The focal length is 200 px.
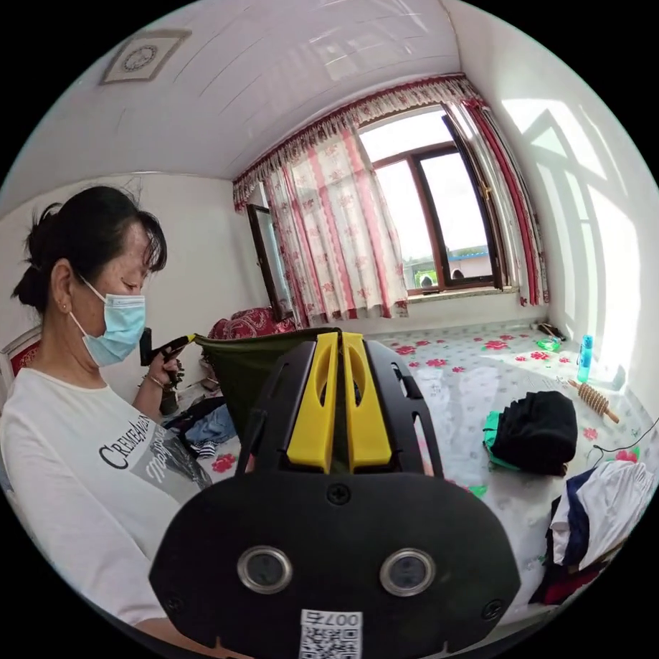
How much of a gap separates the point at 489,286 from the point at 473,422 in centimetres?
187.1

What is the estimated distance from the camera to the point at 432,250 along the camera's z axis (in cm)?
209.2

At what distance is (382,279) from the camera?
7.195ft

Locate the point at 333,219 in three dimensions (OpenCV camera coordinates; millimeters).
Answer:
(41, -1343, 2276)

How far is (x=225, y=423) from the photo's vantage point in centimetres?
118.0

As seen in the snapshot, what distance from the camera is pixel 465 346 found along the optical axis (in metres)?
1.66

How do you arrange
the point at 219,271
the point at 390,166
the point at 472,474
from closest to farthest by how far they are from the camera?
1. the point at 472,474
2. the point at 390,166
3. the point at 219,271

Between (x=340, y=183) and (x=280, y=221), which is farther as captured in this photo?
(x=280, y=221)

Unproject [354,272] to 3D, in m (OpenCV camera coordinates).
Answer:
(0.299, -0.691, 2.363)

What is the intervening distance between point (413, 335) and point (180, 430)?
2423mm

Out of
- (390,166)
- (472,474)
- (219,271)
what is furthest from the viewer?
(219,271)

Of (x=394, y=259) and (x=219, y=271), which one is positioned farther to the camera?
(x=219, y=271)

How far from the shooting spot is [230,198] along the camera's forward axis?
265.5cm

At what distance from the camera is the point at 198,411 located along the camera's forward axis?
1225mm

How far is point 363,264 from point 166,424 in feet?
8.02

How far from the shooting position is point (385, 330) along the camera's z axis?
2.47 metres

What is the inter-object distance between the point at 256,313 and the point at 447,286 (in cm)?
240.3

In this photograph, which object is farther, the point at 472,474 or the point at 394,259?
the point at 394,259

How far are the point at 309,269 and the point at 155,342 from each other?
211.2cm

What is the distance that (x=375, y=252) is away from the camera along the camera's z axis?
2135mm

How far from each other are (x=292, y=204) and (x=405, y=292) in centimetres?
187.4

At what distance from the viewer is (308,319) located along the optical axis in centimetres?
288.8

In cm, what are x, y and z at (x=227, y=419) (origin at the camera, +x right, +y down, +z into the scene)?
(-70.7, 61.3, 120.0)
